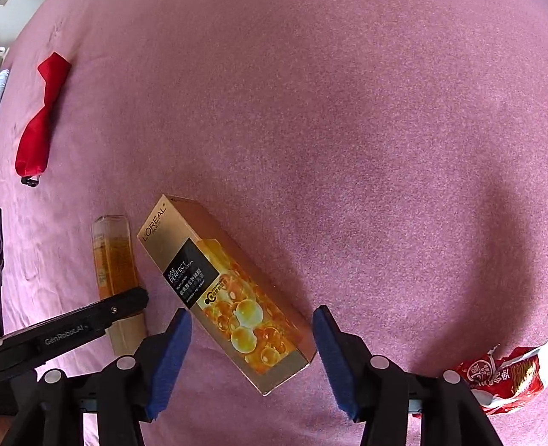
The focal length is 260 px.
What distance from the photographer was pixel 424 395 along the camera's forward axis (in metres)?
0.061

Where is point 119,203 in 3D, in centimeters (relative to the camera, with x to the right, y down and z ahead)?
(-13.6, -2.0, 20.3)

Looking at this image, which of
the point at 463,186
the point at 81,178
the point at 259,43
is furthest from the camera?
the point at 81,178

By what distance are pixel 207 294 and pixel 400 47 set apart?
18.8 cm

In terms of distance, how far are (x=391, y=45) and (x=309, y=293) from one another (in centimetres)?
16.3

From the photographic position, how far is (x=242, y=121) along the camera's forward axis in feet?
0.524

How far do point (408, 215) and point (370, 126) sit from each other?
0.171 ft

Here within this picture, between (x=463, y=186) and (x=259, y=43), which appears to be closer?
(x=463, y=186)

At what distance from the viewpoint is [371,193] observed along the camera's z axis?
0.132m

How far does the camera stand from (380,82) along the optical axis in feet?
0.423

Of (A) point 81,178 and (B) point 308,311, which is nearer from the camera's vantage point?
(B) point 308,311

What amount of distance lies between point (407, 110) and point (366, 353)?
0.411 ft

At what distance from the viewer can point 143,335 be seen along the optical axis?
180mm

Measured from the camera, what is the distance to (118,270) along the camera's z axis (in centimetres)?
17.2

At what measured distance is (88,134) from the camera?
0.228 meters

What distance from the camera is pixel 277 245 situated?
5.92 inches

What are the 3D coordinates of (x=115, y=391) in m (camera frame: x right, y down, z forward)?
(-0.045, 0.048, 0.054)
